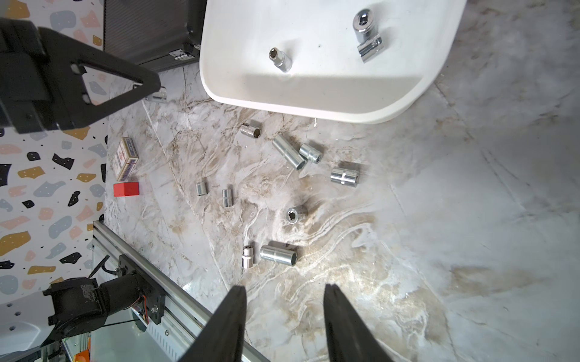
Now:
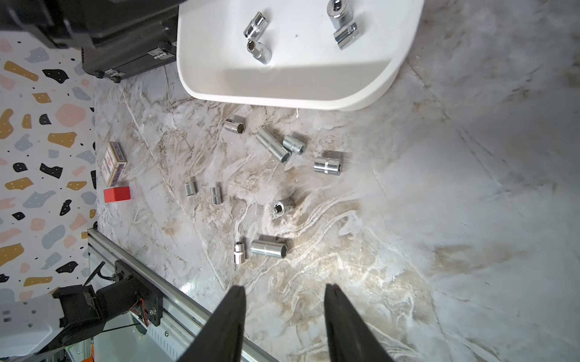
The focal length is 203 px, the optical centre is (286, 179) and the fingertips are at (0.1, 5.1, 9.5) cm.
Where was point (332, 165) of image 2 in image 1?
[349, 176]
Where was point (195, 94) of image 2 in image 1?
[216, 97]
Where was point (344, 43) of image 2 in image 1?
[367, 57]
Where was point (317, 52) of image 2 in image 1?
[339, 63]
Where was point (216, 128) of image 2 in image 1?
[231, 131]
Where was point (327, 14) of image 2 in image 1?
[353, 28]
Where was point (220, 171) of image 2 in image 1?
[233, 173]
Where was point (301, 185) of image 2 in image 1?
[315, 193]
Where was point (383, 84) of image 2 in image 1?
[408, 103]
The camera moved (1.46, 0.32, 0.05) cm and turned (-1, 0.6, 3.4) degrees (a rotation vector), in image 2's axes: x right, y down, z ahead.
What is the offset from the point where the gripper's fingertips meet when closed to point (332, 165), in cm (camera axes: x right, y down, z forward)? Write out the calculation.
Same point in image 1: (349, 176)
Lens distortion: small
Without the rotation = (349, 176) rotated by (1, -0.6, -3.4) degrees = (346, 169)
Shift in x = 346 - 332 = 14 px
Pixels from centre = 346 - 286 = 60 px
Depth = (focal length * move right - pixels from centre * move ahead) / shift = (203 * 1.46 - 60 * 0.05) / 14 = (296.38 - 3) / 14 = 293.38 / 14 = 21.0 cm
Right of the camera = (x - centre x) * depth / focal length = (332 - 286) * 21.0 / 203 = 4.8 cm
Down from the camera = (y - centre y) * depth / focal length = (165 - 179) * 21.0 / 203 = -1.4 cm
From the fingertips = (right, down, depth) - fingertips = (4.8, -1.4, 21.0) - (0.1, 5.1, 9.5) = (4.7, -6.5, 11.5) cm
Would the fingertips close on that exact spot? no
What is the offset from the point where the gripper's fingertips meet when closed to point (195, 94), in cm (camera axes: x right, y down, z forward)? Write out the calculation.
Same point in image 1: (216, 97)
Lens distortion: small
Without the rotation = (216, 97) rotated by (1, -0.6, -3.4) degrees = (208, 97)
Shift in x = 208 - 195 = 13 px
Pixels from centre = 208 - 286 = -78 px
Depth = (focal length * move right - pixels from centre * move ahead) / shift = (203 * 1.46 - (-78) * 0.05) / 13 = (296.38 - (-3.9)) / 13 = 300.28 / 13 = 23.1 cm
Right of the camera ~ -10.2 cm
Down from the camera ~ -9.0 cm
From the fingertips = (right, down, depth) - fingertips = (-10.2, -9.0, 23.1) - (0.1, 5.1, 9.5) = (-10.3, -14.1, 13.6) cm
Would the fingertips close on that exact spot? no
